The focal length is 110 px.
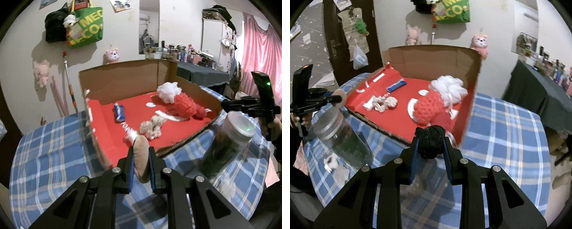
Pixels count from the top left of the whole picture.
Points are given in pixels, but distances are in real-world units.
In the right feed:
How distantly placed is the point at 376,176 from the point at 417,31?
53.29 inches

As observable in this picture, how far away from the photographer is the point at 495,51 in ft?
2.672

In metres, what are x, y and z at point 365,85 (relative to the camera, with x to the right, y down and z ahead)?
(-0.236, -0.099, 0.338)

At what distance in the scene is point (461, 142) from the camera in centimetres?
13.6

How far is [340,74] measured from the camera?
940 millimetres

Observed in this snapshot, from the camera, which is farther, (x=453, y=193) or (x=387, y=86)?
(x=387, y=86)

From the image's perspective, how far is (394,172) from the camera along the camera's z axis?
6.3 cm

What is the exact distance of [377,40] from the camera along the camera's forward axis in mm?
1268

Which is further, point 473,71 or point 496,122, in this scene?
point 473,71

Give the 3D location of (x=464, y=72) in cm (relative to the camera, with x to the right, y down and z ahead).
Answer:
(11.1, -12.6, 32.0)

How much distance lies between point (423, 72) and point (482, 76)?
3.090ft

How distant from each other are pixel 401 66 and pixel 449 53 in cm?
20.5

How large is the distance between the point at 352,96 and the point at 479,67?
16.01 inches

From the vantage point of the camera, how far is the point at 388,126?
9.82 inches

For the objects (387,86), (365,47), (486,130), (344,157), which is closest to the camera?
(344,157)

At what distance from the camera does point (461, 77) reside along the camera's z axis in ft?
1.101

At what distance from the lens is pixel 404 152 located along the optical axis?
0.090 m

